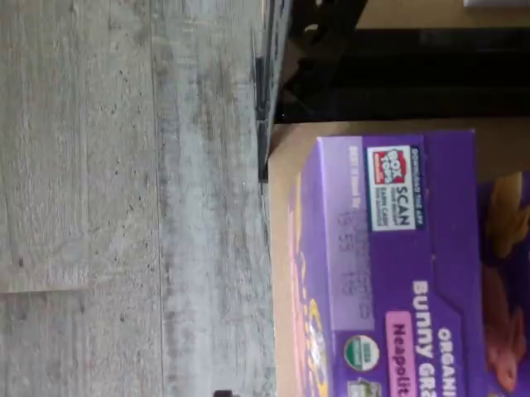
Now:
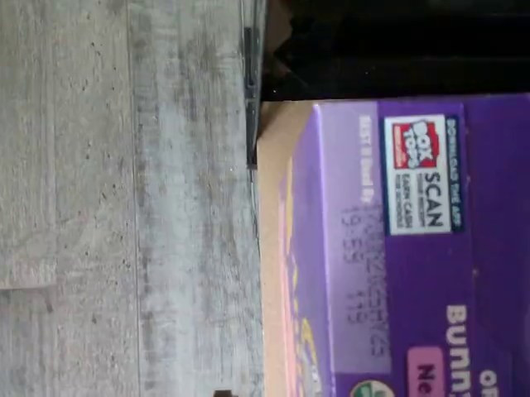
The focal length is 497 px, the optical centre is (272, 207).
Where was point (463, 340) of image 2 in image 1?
[425, 306]
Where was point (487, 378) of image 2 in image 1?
[443, 334]
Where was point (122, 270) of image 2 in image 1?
[147, 274]
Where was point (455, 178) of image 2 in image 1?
[417, 190]
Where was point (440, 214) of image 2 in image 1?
[407, 216]
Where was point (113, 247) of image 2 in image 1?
[138, 253]
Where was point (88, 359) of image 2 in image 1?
[116, 354]
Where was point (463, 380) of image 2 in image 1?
[426, 335]
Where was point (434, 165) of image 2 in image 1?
[403, 181]
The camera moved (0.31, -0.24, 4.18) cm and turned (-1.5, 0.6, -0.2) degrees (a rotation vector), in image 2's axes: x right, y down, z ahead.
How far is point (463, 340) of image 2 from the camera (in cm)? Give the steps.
In image 1: (425, 306)
Lens distortion: small
Without the rotation = (425, 306) rotated by (1.5, -0.6, 0.2) degrees = (418, 293)
Parallax in y = 293 - 340 = -47 px
Pixels from centre = 293 - 207 = 86 px
Depth = (focal length * move down - pixels from centre * move ahead) / parallax = (497 * (-0.24) - 86 * 4.18) / (-47) = (-119.28 - 359.48) / (-47) = -478.76 / (-47) = 10.2 cm
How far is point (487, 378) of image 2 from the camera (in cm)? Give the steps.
In image 1: (443, 334)
Lens distortion: small
Without the rotation = (443, 334) rotated by (1.5, -0.6, 0.2) degrees = (436, 320)
Parallax in y = 320 - 378 = -58 px
Pixels from centre = 320 - 207 = 113 px
Depth = (focal length * move down - pixels from centre * move ahead) / parallax = (497 * (-0.24) - 113 * 4.18) / (-58) = (-119.28 - 472.34) / (-58) = -591.62 / (-58) = 10.2 cm
